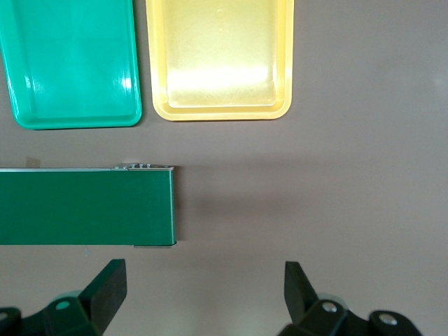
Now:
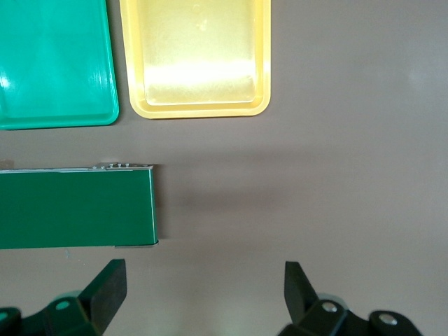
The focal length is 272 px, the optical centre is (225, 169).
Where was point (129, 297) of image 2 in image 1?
[144, 298]
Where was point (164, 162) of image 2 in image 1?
[184, 164]
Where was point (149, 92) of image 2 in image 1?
[171, 94]
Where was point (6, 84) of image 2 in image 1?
[36, 86]
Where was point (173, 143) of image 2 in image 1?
[194, 145]
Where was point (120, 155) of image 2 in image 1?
[142, 156]
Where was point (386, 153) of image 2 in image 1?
[408, 159]
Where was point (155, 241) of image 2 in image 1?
[173, 242]
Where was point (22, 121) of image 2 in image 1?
[50, 121]
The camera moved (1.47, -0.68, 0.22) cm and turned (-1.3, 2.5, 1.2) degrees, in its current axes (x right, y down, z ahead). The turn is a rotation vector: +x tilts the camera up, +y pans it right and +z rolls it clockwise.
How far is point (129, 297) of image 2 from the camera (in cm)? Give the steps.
Same point in image 1: (144, 298)
Lens distortion: small
Without the rotation = (144, 298) rotated by (1.3, -2.5, -1.2) degrees = (135, 294)
Parallax in x = 135 - 129 = 6 px, too small to triangulate
Estimated depth: about 62.4 cm
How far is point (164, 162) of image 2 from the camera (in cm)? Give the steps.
Same point in image 1: (184, 164)
Lens distortion: small
Without the rotation = (184, 164) rotated by (1.3, -2.5, -1.2) degrees = (172, 159)
Parallax in x = 172 - 164 = 8 px, too small to triangulate
Estimated depth: about 55.9 cm
